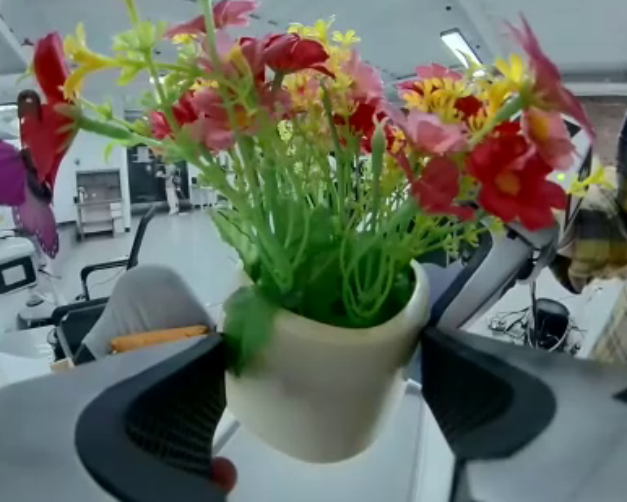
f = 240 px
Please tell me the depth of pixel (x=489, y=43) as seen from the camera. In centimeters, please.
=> Maybe 208.1 cm.
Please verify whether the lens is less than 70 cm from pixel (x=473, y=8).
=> No.
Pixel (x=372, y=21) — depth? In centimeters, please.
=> Maybe 228.4 cm.
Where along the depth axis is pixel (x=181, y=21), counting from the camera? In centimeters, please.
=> 237.5 cm, roughly.
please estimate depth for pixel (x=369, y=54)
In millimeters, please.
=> Looks like 3182 mm.
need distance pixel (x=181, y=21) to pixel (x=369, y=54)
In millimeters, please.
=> 2969 mm or so.
